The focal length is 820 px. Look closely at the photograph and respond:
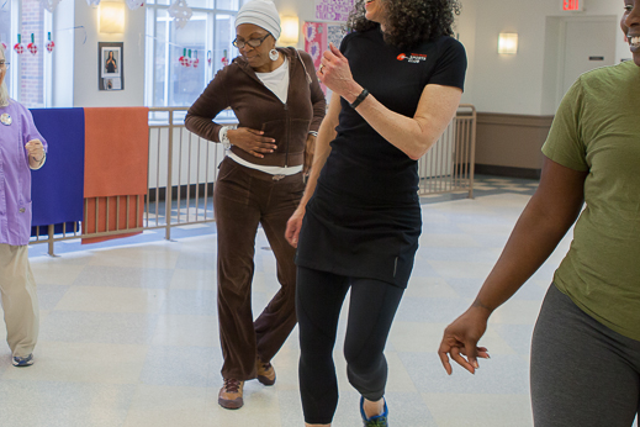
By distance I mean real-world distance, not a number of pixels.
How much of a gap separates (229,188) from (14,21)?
7.24 m

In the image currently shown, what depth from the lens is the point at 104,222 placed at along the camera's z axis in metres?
6.80

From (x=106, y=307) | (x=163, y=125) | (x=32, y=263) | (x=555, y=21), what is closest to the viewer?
(x=106, y=307)

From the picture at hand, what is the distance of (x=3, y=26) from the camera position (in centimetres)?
943

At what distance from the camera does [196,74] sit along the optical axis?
446 inches

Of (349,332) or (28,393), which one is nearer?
(349,332)

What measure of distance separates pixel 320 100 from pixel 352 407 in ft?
4.45

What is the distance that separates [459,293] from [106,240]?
10.0ft

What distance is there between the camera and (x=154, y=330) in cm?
463

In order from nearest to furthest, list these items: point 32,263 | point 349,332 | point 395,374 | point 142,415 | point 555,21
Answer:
1. point 349,332
2. point 142,415
3. point 395,374
4. point 32,263
5. point 555,21

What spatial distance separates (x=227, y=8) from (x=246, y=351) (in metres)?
8.81

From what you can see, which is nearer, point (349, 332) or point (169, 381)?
point (349, 332)

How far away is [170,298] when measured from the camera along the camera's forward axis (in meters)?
5.32

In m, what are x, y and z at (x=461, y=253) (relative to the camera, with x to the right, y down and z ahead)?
(1.22, 0.34, 7.26)

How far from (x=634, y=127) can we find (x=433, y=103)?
0.82 meters

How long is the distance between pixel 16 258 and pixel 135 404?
0.94 metres

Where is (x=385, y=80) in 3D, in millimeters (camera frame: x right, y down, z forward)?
(200, -410, 2540)

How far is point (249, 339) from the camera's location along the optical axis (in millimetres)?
3585

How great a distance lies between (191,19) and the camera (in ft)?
36.5

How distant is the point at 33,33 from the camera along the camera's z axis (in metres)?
9.53

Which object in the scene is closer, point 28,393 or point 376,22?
point 376,22

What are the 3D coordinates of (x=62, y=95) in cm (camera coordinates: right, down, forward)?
(-310, -141, 963)

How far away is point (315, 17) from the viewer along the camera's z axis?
12.2 m
